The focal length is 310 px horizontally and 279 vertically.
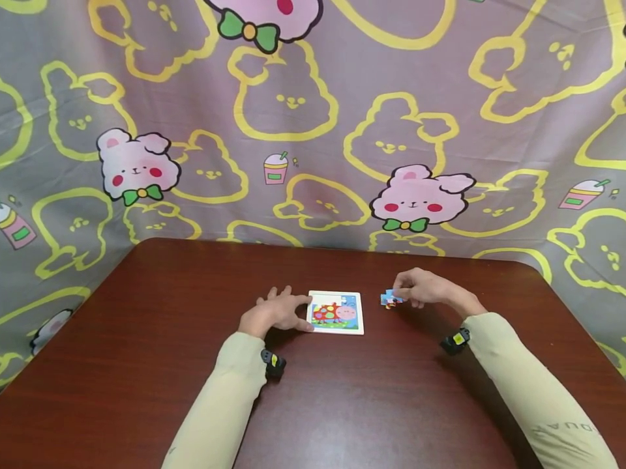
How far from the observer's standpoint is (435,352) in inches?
21.83

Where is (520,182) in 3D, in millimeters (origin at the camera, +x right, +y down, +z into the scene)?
(394, -109, 596)

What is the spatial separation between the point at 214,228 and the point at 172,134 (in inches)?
10.52

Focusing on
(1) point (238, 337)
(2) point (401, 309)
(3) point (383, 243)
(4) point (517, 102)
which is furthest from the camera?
(3) point (383, 243)

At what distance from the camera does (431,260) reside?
2.575 feet

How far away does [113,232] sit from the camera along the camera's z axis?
669 millimetres

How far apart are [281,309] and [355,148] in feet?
1.189

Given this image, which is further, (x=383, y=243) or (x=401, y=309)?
(x=383, y=243)

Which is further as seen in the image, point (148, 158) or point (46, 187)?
point (148, 158)

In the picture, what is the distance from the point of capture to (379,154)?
0.600 m

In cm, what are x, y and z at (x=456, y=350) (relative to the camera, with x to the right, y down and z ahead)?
(23.1, 20.8, 50.4)

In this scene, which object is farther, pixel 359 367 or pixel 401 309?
pixel 401 309

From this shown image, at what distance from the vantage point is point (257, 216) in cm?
74.9

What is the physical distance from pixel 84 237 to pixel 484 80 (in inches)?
30.24

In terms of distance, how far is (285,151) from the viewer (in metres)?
0.645

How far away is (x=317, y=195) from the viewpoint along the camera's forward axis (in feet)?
2.338

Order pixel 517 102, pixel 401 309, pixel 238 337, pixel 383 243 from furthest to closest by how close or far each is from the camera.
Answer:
1. pixel 383 243
2. pixel 401 309
3. pixel 517 102
4. pixel 238 337

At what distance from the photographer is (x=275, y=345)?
1.809ft

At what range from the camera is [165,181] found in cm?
69.4

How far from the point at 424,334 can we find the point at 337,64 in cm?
55.1

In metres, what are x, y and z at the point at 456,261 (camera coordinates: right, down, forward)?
(0.363, 0.077, 0.789)

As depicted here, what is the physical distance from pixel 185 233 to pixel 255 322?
0.440 m

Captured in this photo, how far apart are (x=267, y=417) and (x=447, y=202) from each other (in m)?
0.548
